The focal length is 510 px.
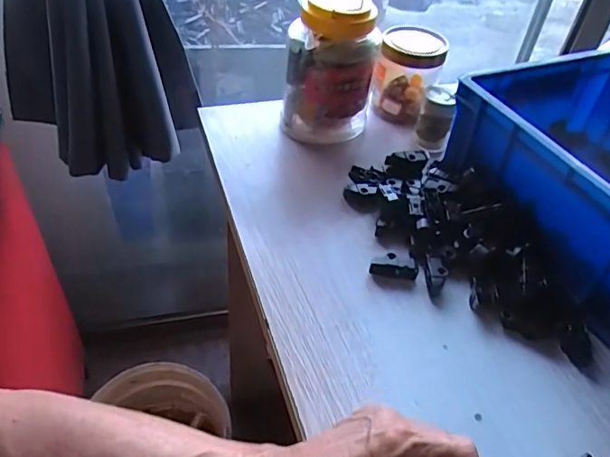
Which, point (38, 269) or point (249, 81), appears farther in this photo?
point (249, 81)

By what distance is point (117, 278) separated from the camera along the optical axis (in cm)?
145.2

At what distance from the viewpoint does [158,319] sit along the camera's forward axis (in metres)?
1.285

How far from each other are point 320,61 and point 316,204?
16.7 centimetres

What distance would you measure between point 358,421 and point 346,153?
0.393 meters

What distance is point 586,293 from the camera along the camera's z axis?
1.568 feet

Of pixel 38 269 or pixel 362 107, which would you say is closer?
pixel 362 107

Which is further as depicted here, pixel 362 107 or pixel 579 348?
pixel 362 107

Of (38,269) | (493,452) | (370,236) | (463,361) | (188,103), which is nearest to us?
(493,452)

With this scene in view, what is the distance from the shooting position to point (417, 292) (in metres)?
0.503

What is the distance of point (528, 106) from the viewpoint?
0.621m

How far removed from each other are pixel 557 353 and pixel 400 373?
14.7 cm

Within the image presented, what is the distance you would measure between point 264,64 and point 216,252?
1.827 feet

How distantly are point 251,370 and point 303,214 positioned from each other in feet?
2.508

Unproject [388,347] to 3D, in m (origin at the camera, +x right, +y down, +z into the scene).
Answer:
(0.073, 0.105, 0.454)

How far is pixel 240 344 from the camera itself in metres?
1.283

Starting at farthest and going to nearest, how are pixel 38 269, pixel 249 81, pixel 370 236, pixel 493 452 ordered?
pixel 249 81, pixel 38 269, pixel 370 236, pixel 493 452

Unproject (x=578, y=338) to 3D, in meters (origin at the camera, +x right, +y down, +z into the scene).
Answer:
(0.248, 0.100, 0.467)

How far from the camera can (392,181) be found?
589 millimetres

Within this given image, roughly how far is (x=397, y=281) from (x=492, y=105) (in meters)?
0.205

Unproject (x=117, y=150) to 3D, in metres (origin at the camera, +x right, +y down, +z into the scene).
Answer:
(-0.257, -0.107, 0.702)

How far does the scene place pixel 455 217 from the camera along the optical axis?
535mm

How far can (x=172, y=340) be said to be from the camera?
1.374 m
